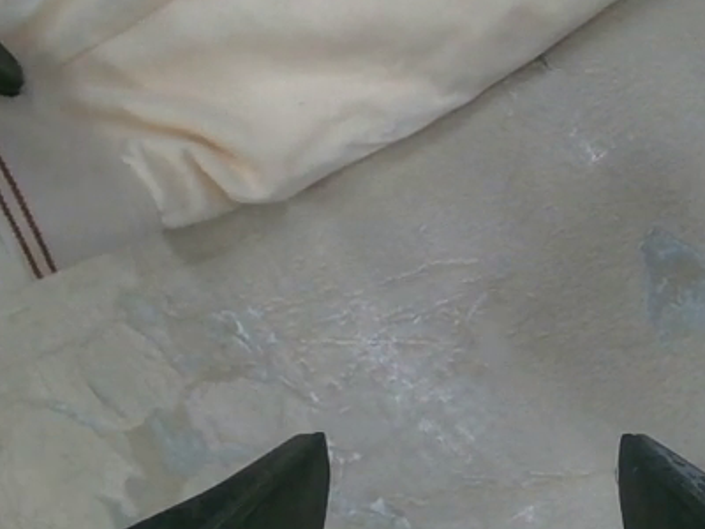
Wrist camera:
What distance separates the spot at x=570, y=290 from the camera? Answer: About 8.4 inches.
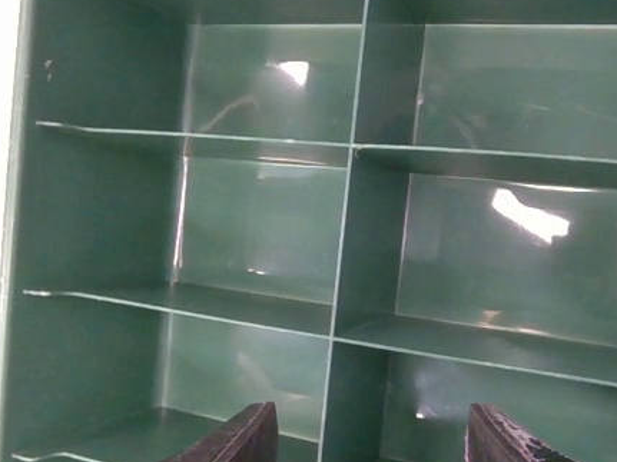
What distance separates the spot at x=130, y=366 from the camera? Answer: About 11.0 inches.
